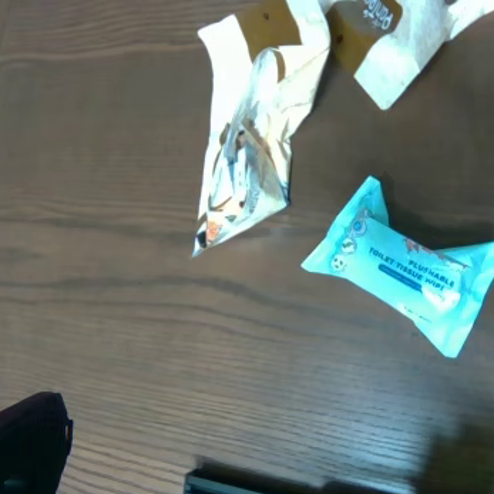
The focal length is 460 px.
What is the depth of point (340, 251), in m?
0.336
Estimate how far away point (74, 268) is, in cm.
45.9
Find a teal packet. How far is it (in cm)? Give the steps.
Pixel: (430, 282)
Endpoints: (337, 215), (481, 303)
Size in pixels = √((481 − 337)² + (303 − 215)²) = 169 px
True size ≈ 11.8 cm
Distance = focal length × true size / size in pixels = 460 × 11.8 / 169 = 32.1 cm
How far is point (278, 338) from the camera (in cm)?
38.0
